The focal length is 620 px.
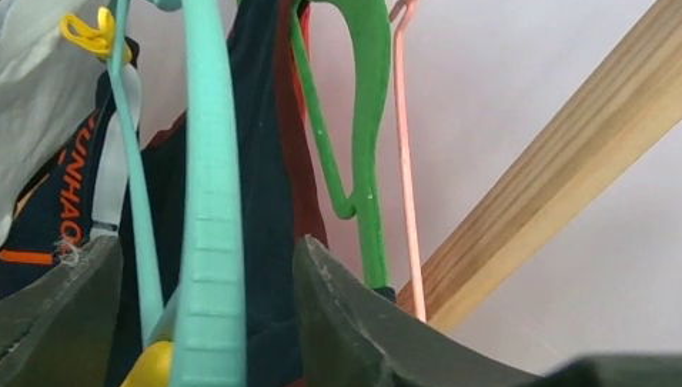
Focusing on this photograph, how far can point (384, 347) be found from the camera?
3.31 inches

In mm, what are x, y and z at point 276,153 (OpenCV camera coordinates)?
(-36, -22, 334)

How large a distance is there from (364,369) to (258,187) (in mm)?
266

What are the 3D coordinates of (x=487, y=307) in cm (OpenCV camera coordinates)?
(11.8, 9.5, 54.4)

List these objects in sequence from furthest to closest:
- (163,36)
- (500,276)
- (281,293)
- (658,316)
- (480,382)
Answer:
(163,36)
(658,316)
(500,276)
(281,293)
(480,382)

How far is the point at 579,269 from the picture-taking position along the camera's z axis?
485 mm

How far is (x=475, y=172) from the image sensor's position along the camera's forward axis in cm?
48.2

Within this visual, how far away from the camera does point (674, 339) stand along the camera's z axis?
477 mm

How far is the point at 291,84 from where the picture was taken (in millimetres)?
334

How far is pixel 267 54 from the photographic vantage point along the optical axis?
35.6cm

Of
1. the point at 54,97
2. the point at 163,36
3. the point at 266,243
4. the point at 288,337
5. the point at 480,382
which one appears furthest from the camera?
the point at 163,36

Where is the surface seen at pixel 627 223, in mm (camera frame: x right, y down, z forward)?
(188, 19, 451)

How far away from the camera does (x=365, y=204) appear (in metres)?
0.25

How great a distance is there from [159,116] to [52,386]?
0.58 meters

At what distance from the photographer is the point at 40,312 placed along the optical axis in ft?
0.29

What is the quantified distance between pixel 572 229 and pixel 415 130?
13.0cm

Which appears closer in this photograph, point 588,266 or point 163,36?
point 588,266

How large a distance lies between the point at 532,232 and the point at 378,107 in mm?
117

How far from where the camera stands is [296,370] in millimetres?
257

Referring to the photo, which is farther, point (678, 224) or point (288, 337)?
point (678, 224)

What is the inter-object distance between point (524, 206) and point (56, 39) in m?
0.31

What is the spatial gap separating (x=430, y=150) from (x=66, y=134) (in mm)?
290

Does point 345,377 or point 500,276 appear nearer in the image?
point 345,377
